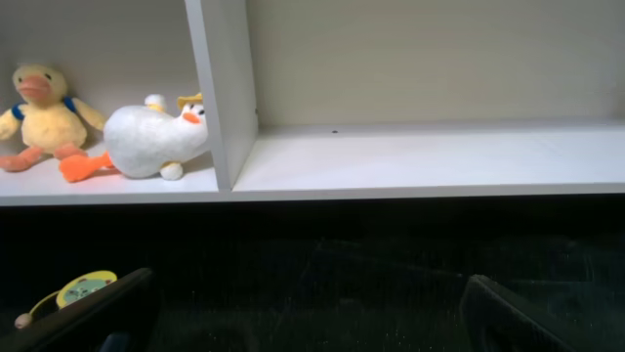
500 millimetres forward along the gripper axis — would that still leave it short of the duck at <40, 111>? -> No.
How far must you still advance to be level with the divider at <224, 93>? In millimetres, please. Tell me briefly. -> Around 238 millimetres to go.
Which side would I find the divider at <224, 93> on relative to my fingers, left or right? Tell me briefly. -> For the divider at <224, 93>, it's left.
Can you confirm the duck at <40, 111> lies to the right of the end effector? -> No.
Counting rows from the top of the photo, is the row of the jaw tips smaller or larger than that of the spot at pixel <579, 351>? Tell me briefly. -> The row number is smaller for the jaw tips.
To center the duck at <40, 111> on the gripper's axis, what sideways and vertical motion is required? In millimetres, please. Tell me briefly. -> Shift 330 millimetres left and 36 millimetres down.
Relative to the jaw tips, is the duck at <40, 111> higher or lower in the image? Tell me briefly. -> In the image, the duck at <40, 111> appears higher than the jaw tips.
